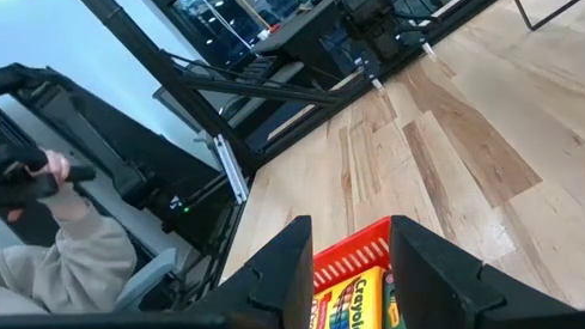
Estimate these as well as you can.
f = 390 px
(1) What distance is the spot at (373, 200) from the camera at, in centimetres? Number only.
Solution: 43.6
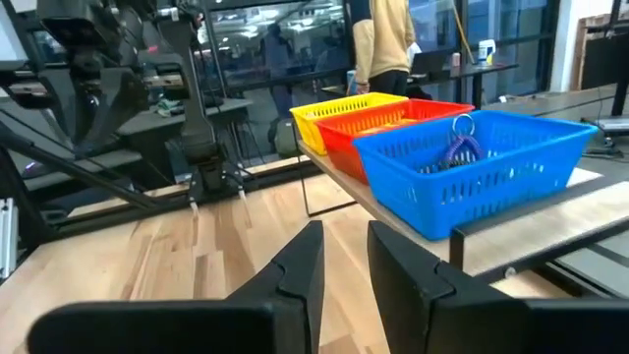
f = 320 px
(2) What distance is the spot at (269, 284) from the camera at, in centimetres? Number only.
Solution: 6.4
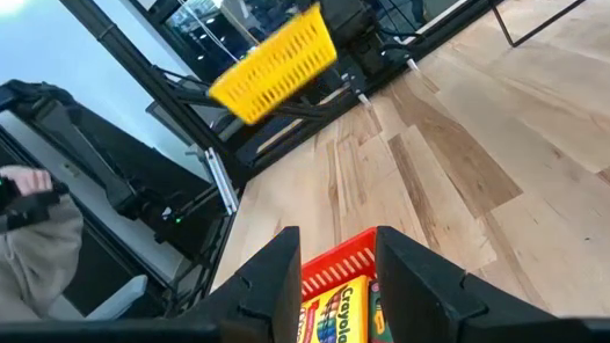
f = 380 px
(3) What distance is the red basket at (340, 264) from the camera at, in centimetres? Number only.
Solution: 30.8
